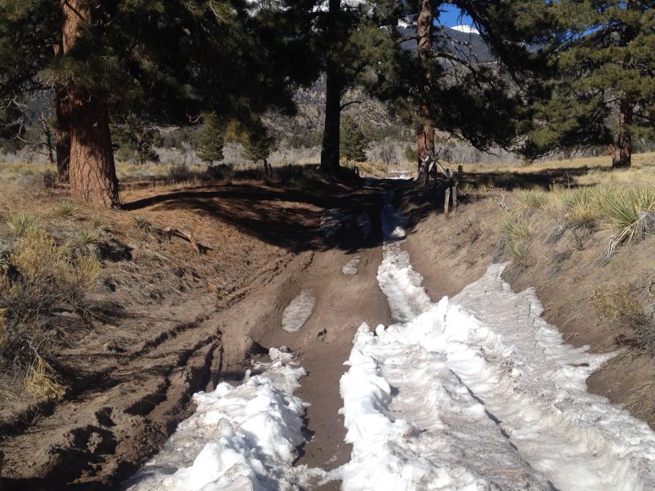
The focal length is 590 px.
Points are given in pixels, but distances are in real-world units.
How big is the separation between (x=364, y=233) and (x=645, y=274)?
922 cm

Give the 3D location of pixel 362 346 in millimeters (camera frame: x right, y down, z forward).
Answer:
(461, 1303, 7608)

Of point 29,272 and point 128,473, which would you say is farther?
point 29,272

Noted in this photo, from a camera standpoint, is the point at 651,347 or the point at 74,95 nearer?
the point at 651,347

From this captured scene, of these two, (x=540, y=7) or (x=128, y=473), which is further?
(x=540, y=7)

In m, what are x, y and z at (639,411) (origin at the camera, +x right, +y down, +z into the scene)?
(2.40, 1.28, 4.44)

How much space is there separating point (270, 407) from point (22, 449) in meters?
2.04

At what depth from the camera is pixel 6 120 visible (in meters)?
17.8

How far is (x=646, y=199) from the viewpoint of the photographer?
7.71m

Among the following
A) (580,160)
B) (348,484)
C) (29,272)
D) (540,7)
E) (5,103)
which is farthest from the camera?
(580,160)

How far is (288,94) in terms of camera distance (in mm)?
16388

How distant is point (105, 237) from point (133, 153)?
118ft

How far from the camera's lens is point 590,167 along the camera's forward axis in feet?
101

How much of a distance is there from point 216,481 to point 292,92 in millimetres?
16552

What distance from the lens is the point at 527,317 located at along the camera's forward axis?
7.05 metres

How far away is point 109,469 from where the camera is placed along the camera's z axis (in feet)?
15.6

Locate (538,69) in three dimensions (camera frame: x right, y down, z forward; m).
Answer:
(7.43, -6.19, 20.21)

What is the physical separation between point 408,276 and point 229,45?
547cm

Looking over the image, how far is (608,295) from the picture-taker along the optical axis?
18.6 ft

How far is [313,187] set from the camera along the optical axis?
21306mm

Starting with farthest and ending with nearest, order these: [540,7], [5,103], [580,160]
[580,160] → [540,7] → [5,103]

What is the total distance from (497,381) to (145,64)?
9980 millimetres

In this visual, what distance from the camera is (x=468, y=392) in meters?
5.52
